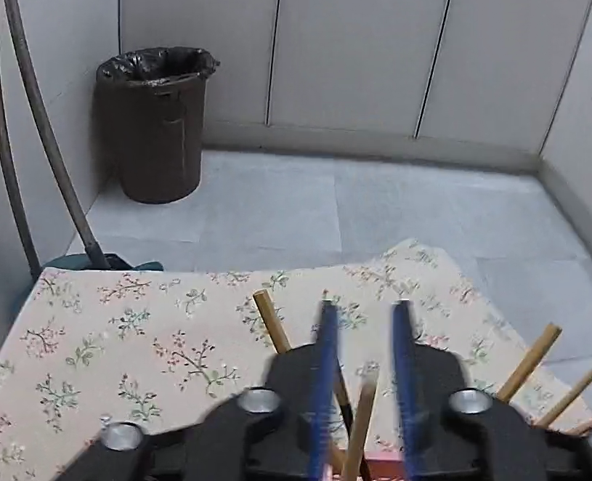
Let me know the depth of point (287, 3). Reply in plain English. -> Along the camera's viewing axis, point (287, 3) is 93.7 centimetres out.
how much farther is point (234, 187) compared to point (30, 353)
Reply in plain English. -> From the camera, point (234, 187) is more distant than point (30, 353) by 70.3 centimetres.
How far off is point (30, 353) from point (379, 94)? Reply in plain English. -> The real-world distance between point (379, 94) and point (30, 353) is approximately 98.5 centimetres.
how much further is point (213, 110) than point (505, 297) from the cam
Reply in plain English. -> Along the depth axis, point (213, 110) lies beyond point (505, 297) by 27.0 centimetres.
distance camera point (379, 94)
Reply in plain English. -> The depth at point (379, 94) is 109.0 centimetres.
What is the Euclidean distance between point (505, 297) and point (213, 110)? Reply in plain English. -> Measured in 3D, the distance from point (505, 297) to point (213, 110) is 84.0 centimetres.
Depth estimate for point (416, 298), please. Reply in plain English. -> The z-distance from the camera to point (416, 298) is 46.0 centimetres.
